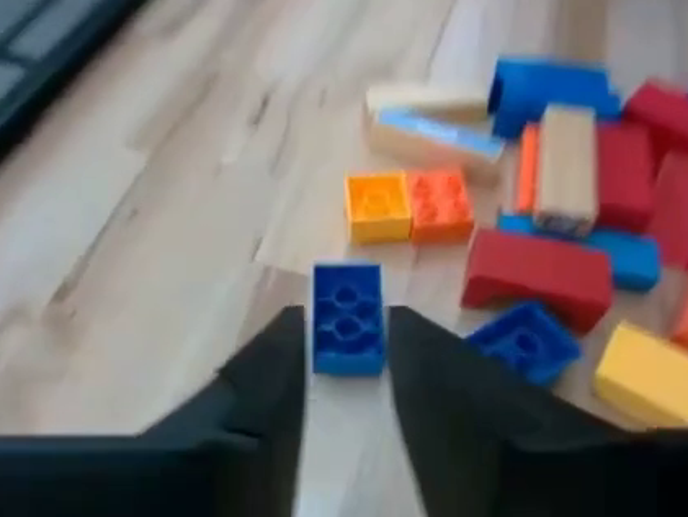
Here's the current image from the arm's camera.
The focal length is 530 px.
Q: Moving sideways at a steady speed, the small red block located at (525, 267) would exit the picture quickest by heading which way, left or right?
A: right
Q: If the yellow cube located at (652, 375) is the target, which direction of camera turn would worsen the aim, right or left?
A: left
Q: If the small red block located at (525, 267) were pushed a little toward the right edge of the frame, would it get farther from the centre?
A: yes
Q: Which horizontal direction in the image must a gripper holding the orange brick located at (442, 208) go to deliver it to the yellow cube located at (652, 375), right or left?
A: right
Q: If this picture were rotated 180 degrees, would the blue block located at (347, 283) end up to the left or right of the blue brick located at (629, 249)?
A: right
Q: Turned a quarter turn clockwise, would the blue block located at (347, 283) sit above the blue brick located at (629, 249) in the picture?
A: yes
